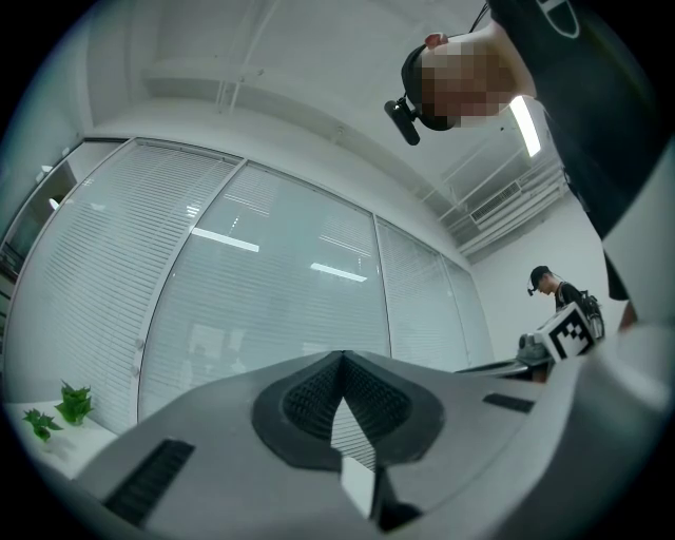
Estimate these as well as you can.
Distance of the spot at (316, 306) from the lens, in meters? approx. 0.719 meters
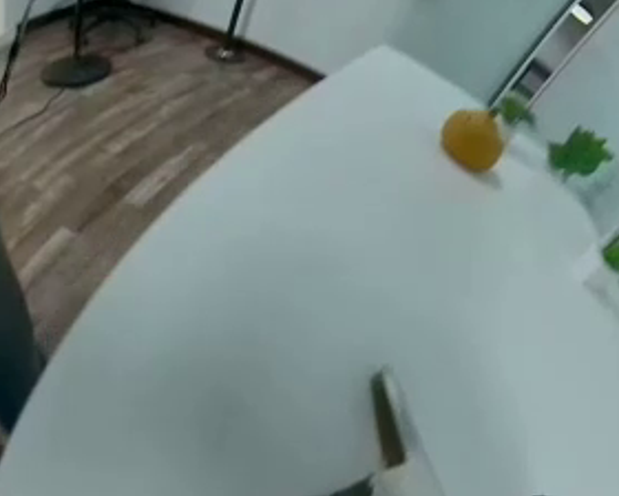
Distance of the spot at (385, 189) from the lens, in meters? approx. 0.357 meters
